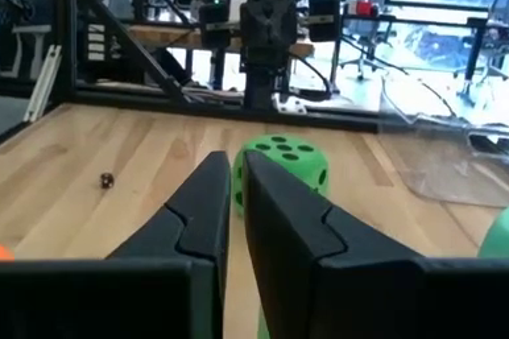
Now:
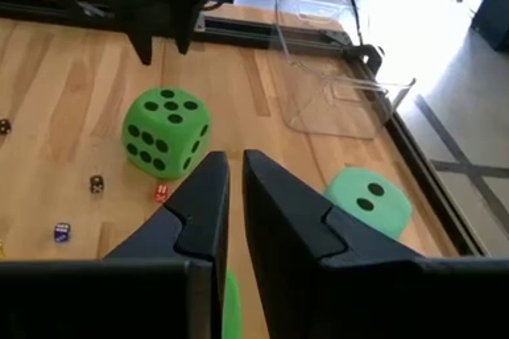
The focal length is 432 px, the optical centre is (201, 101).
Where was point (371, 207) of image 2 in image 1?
out of view
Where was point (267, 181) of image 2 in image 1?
on the gripper
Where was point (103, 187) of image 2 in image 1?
hidden
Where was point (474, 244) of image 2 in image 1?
out of view
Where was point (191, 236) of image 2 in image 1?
on the gripper
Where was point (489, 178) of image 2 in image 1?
out of view
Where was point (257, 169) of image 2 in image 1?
on the gripper
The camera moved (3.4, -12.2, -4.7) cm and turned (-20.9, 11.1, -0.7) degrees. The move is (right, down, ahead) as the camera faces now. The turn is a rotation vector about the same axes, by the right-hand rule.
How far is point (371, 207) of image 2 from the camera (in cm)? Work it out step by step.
Match in image 1: out of view, so can't triangulate
Estimated depth ≈ 41.7 cm
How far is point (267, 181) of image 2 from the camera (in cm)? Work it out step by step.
Match in image 1: it moves with the camera, so can't triangulate
Estimated depth ≈ 8.6 cm
